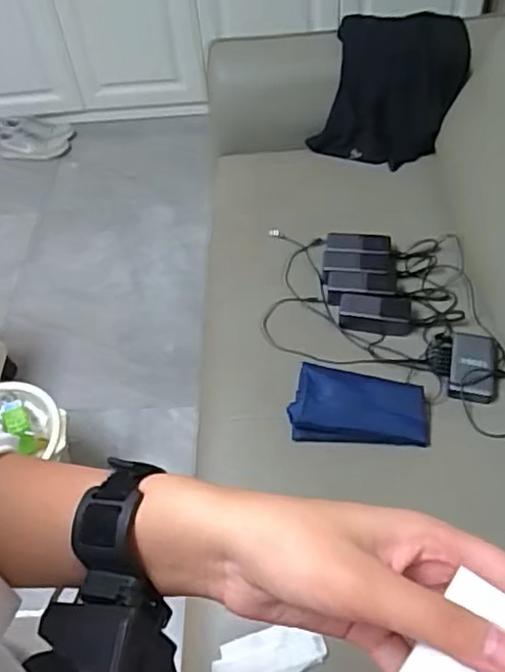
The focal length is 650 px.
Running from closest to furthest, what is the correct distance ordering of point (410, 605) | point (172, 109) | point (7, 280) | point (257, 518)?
1. point (410, 605)
2. point (257, 518)
3. point (7, 280)
4. point (172, 109)

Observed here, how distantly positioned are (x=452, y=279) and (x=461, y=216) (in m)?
0.263

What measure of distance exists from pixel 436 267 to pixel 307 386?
0.410 metres

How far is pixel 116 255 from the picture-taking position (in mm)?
2177

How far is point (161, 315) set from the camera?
1.923 metres

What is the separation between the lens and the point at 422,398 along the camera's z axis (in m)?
1.138

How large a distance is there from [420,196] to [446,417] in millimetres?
622

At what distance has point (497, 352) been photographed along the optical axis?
119.2cm

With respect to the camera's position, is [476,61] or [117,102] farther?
[117,102]

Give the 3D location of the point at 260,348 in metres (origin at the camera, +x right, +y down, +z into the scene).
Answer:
(0.016, 0.024, 1.273)

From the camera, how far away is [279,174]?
1.600 m

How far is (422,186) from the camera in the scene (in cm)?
153.8

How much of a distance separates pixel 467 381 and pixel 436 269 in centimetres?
26.5

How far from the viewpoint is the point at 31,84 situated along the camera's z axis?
99.94 inches

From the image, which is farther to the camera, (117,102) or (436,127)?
(117,102)

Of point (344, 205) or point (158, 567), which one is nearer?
point (158, 567)

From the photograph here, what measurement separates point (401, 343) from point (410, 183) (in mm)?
506

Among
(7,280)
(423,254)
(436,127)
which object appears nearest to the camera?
(423,254)

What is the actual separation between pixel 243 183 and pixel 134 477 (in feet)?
4.494

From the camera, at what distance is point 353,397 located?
3.598 ft

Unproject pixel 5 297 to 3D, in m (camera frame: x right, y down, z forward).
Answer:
(-0.827, -0.129, 2.143)

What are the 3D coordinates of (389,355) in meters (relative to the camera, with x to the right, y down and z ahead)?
(0.255, 0.036, 1.219)

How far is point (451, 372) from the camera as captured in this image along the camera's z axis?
1.172 m
